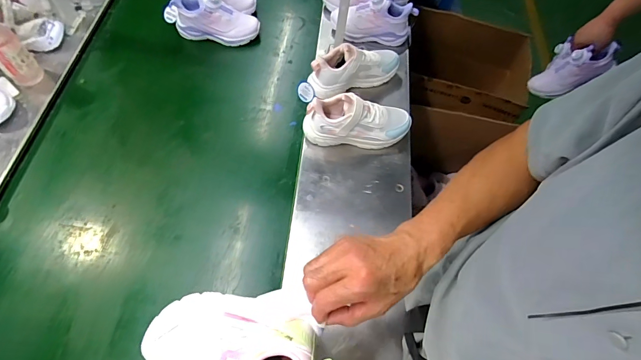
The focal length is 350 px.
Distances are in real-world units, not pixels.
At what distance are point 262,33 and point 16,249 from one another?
0.739 m

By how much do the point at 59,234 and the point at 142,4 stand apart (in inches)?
26.91

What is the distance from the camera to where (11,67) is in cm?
73.4

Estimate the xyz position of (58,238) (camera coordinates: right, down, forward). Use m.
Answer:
(-0.495, 0.110, 0.663)

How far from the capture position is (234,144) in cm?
80.0

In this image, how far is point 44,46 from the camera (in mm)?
821

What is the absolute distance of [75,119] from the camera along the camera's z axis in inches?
31.21

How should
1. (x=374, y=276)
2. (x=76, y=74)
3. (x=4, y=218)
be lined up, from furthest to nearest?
(x=76, y=74) > (x=4, y=218) > (x=374, y=276)

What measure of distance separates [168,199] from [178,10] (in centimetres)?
49.3

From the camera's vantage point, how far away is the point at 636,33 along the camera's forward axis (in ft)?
2.943

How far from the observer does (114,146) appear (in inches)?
31.09

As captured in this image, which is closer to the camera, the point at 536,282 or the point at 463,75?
the point at 536,282

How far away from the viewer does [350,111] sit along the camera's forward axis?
0.699 metres

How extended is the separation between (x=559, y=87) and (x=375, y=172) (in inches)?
27.60

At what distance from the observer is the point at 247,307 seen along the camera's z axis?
37.8cm

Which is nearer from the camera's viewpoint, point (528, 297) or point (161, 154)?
point (528, 297)

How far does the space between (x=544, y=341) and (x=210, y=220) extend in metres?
0.601

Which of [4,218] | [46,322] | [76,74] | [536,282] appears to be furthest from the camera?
[76,74]

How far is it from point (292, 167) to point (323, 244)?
7.94 inches

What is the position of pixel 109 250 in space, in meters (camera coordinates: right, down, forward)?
(-0.394, 0.132, 0.657)

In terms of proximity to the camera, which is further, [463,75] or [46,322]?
[463,75]

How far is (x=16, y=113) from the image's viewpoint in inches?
29.30

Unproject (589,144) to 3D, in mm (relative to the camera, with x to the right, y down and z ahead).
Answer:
(223, -29, 290)
